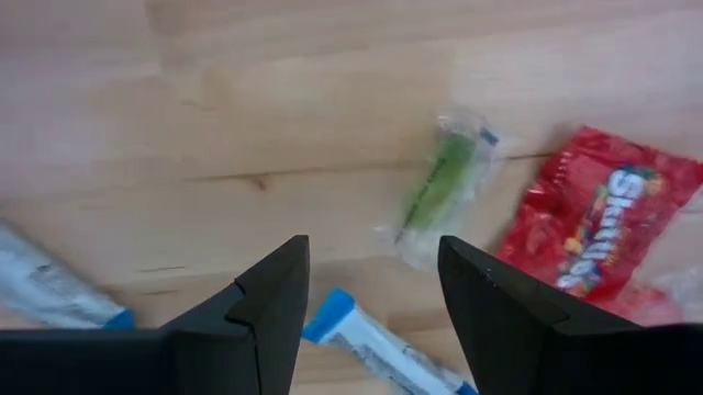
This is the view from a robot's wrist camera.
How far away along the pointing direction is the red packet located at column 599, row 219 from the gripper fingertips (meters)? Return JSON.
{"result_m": 0.039}
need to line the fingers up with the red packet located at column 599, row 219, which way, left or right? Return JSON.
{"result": "right"}
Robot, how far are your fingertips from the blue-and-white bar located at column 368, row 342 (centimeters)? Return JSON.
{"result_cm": 6.9}
